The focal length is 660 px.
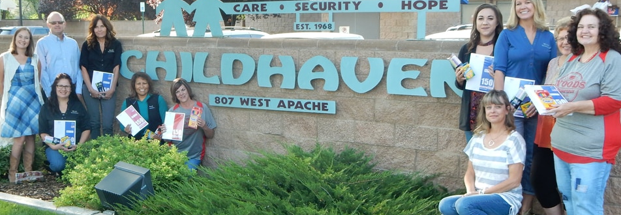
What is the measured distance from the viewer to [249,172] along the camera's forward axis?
5.26 metres

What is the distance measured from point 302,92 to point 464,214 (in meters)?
2.37

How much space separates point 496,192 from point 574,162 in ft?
1.71

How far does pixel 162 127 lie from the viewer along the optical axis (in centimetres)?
652

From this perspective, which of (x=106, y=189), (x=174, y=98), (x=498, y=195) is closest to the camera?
(x=498, y=195)

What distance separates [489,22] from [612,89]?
113cm

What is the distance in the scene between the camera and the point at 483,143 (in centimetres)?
445

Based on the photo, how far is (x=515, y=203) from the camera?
4.29 m

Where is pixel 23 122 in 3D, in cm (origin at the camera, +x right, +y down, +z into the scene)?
(-294, 15, 670)

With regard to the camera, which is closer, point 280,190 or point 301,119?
point 280,190

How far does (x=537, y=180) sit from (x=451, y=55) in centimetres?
121

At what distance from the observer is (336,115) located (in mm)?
6030

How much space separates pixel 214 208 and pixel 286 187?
0.56 metres

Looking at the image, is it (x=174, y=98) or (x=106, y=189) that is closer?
(x=106, y=189)

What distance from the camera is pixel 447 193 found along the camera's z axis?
17.5 ft

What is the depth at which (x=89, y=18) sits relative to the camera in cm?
3537

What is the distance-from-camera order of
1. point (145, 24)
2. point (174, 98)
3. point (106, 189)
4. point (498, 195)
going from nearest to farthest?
point (498, 195) → point (106, 189) → point (174, 98) → point (145, 24)

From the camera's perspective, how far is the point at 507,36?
15.0 ft

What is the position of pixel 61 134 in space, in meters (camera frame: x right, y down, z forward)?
(-2.53, 0.28, 6.65)

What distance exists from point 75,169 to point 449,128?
3380 mm

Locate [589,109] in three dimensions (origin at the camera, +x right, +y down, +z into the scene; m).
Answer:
(1.62, 0.01, 3.87)

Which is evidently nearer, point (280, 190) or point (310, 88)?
point (280, 190)

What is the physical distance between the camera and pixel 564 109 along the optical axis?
3871 millimetres
